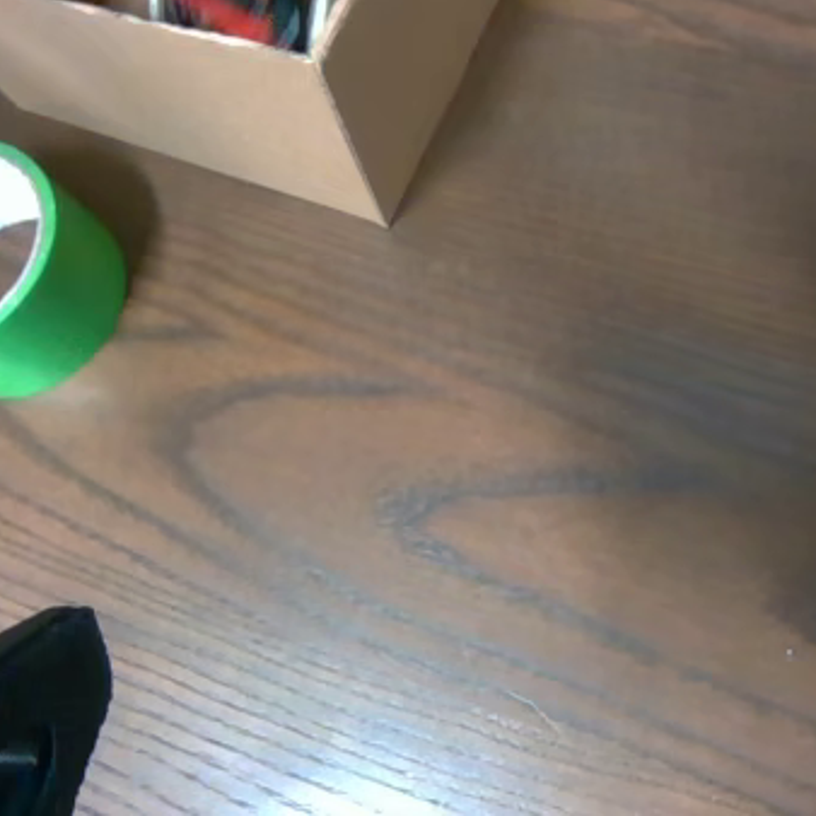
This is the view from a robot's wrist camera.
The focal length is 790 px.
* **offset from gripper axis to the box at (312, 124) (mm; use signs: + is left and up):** (54, 40)
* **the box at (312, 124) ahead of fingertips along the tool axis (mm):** 196
